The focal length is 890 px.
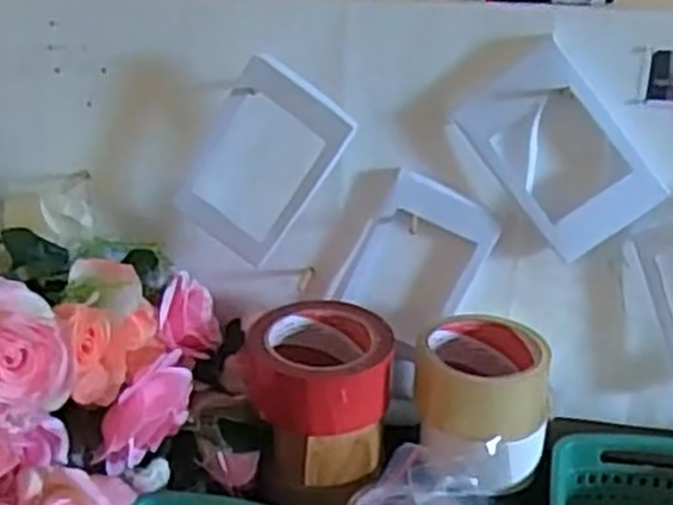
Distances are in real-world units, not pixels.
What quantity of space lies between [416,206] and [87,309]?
0.253 m

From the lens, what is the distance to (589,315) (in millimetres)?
699

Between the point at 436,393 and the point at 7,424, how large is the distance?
0.290 meters

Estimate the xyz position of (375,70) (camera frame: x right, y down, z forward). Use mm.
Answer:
(29, -133, 657)

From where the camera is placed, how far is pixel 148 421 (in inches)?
23.64

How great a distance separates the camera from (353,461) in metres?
0.653

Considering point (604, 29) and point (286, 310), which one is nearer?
point (604, 29)

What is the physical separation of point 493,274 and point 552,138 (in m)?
0.114

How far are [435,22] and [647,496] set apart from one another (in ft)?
1.276

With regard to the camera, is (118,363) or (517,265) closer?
(118,363)

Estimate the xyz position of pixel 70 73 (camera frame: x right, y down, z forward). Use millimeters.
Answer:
(-202, -137, 673)

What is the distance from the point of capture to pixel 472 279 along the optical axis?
69.0cm

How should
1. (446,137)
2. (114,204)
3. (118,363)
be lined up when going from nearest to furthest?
(118,363) → (446,137) → (114,204)

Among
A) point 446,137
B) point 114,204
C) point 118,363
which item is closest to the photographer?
point 118,363

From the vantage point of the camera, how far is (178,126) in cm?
68.9

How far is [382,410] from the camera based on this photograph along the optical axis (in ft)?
2.128

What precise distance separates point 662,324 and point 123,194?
43.2 cm

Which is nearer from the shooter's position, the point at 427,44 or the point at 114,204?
the point at 427,44

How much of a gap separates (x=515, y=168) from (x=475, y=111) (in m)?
0.051

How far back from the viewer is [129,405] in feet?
1.988

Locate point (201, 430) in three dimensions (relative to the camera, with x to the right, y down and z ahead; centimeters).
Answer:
(-10.0, 13.2, 66.1)

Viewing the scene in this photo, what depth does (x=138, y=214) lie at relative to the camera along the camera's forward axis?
2.363 ft

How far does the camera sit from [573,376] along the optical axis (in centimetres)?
72.1
